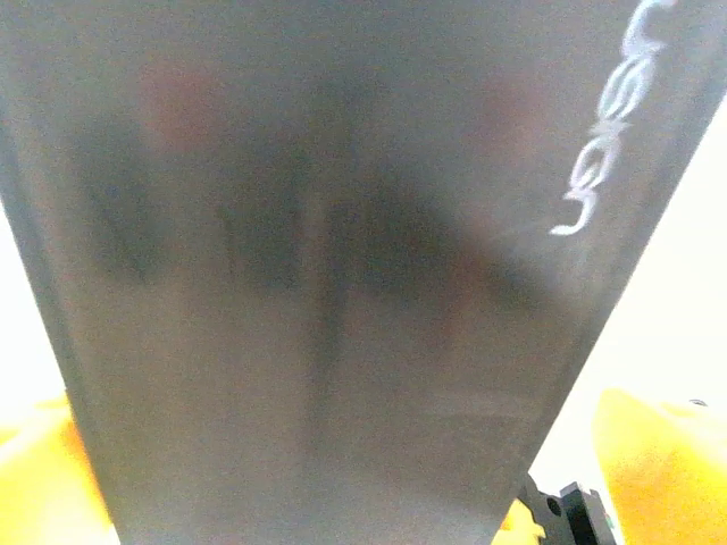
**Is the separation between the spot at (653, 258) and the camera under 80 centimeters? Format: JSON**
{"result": true}

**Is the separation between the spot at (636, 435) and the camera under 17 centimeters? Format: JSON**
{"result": true}

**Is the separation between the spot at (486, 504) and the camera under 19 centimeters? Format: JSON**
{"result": true}

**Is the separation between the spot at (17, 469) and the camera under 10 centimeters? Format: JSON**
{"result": true}

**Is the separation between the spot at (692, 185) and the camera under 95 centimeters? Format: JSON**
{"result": true}

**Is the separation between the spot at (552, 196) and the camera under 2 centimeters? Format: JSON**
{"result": false}

